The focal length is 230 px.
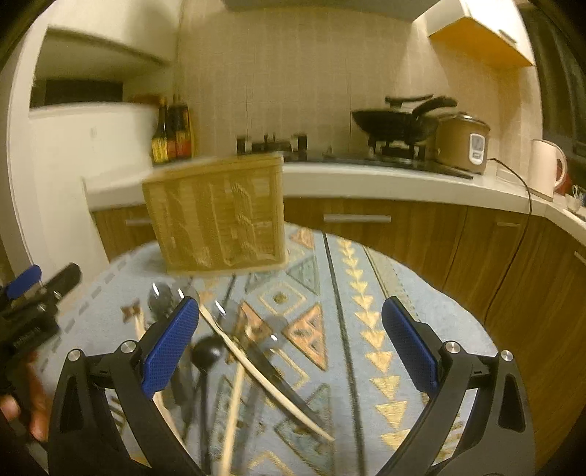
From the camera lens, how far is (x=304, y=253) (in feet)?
1.124

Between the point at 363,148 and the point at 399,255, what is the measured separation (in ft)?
1.998

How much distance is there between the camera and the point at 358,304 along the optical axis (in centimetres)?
24.0

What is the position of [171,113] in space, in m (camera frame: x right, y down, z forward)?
(-0.484, -0.501, 0.707)

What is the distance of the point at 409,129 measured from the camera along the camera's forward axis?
535mm

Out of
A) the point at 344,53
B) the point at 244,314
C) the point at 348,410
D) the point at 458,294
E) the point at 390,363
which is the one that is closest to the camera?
the point at 348,410

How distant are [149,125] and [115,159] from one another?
248mm

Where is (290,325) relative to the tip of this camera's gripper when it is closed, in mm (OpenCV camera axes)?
(-3, 52, 91)

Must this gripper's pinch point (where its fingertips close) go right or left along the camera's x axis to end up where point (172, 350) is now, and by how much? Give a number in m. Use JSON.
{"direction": "left", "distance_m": 0.050}

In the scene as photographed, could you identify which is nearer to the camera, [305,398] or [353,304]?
[305,398]

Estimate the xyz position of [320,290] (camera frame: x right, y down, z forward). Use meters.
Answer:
(0.034, 0.063, 0.266)

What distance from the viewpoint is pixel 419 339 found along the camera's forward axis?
71 mm

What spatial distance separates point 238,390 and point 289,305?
0.115 meters

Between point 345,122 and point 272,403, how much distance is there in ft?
3.236

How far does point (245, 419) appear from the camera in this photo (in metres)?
0.129

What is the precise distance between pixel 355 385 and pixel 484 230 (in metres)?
0.565

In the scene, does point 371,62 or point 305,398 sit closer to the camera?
point 305,398

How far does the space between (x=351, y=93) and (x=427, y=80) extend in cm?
41.6

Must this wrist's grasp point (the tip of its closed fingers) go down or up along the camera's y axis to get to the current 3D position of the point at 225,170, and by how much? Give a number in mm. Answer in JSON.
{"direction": "up", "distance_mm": 112}

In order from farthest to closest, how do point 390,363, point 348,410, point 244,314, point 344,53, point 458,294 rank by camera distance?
point 344,53, point 458,294, point 244,314, point 390,363, point 348,410

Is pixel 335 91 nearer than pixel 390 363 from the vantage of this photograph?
No

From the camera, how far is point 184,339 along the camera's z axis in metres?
0.087

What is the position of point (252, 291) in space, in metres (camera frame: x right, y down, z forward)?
(-0.048, 0.065, 0.270)

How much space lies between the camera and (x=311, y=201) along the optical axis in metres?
0.424

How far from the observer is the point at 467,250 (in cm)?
47.3

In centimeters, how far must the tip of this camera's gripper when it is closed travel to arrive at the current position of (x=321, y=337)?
10.0

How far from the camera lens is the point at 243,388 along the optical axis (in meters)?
0.155
